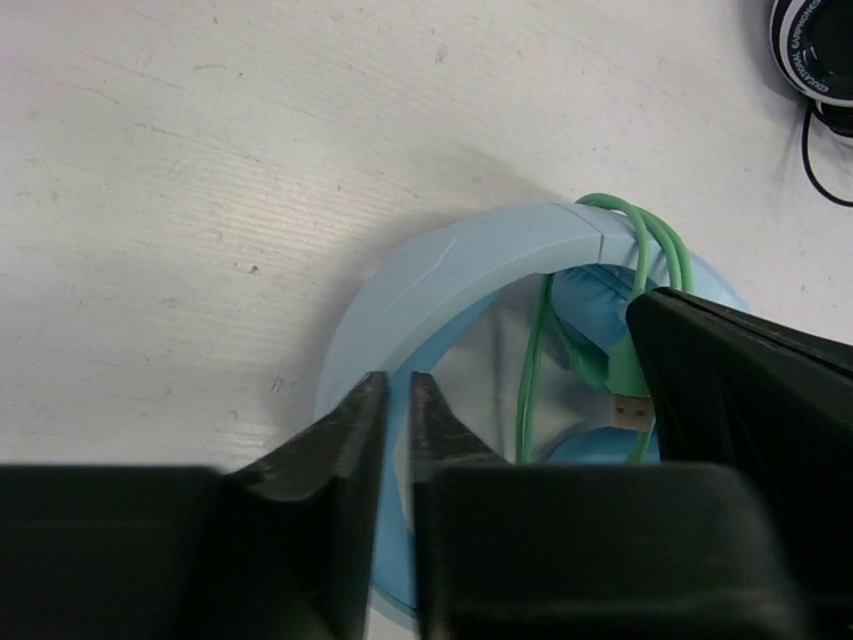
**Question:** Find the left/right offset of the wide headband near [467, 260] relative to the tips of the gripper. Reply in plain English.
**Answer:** Lining my fingers up with the wide headband near [467, 260] takes a sideways move of 2.0 centimeters to the right.

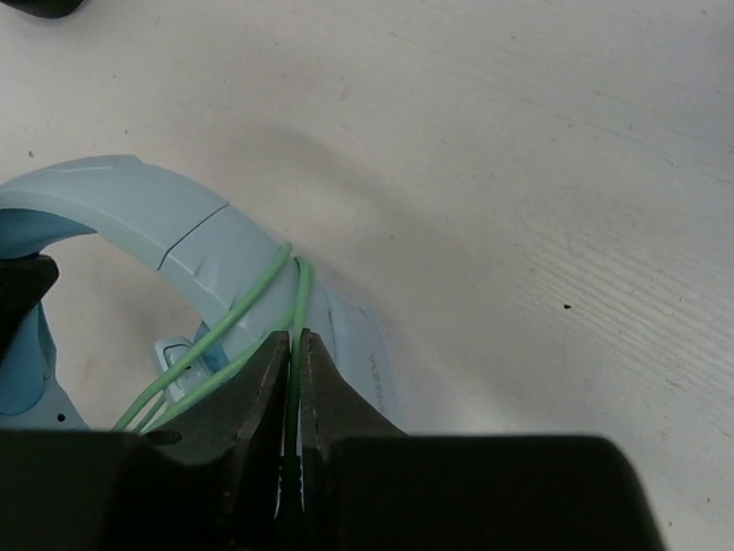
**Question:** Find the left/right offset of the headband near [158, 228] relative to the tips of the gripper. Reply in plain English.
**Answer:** Lining my fingers up with the headband near [158, 228] takes a sideways move of 4.2 centimeters to the left.

